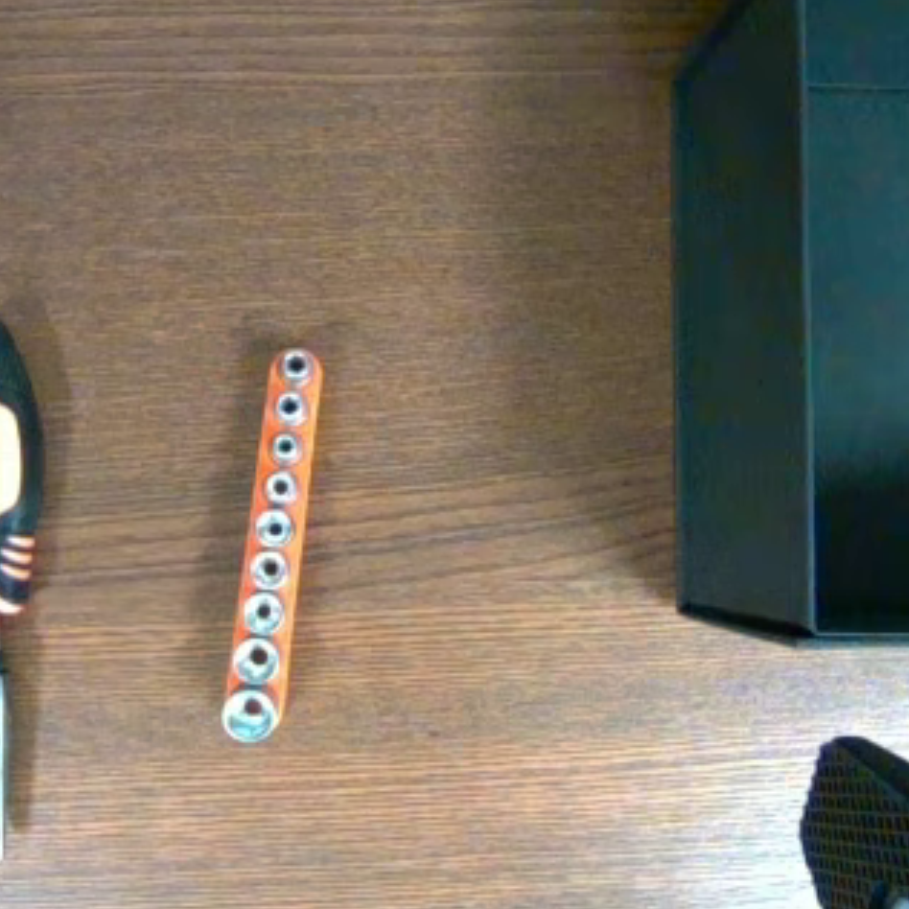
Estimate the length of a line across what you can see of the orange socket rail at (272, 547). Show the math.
True size ≈ 12.1 cm
Edges: (250, 741), (296, 350)
Apparent size = √((296 - 250)² + (741 - 350)²) = 394 px
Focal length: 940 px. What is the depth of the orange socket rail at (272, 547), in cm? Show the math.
Distance from the camera = focal length × true size / apparent size = 940 × 12.1 / 394 = 28.9 cm
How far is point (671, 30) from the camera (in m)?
0.318
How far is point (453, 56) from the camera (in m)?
0.316
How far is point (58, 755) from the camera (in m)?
0.296
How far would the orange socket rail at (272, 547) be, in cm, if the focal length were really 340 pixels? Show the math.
Distance from the camera = focal length × true size / apparent size = 340 × 12.1 / 394 = 10.4 cm
